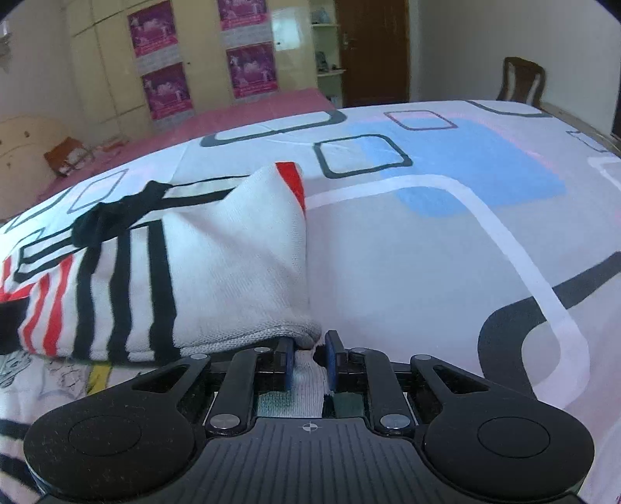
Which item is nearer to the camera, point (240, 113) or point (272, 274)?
point (272, 274)

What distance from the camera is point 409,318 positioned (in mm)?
153

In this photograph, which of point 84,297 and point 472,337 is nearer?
point 472,337

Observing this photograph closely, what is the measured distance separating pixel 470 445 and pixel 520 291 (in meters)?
0.15

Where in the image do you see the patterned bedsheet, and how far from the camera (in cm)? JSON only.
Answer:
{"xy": [427, 271], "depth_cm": 17.6}

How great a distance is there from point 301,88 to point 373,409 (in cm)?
257.8

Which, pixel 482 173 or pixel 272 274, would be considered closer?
pixel 272 274

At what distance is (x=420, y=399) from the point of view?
0.07m

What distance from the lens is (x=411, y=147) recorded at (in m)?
0.33

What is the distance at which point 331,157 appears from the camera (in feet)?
1.05

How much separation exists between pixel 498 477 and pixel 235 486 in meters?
0.05

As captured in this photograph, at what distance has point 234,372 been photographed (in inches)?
3.13

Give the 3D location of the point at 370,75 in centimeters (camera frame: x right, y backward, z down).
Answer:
(62.8, -248.7, -200.8)

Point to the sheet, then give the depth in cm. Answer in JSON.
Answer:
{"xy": [446, 240], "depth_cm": 19.5}

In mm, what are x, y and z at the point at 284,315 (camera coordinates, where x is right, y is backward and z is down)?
(-14, -154, 25)

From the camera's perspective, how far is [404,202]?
0.773 feet

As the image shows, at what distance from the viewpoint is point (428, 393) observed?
2.69 inches

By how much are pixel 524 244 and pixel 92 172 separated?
1.95 m

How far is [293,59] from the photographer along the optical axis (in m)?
1.92
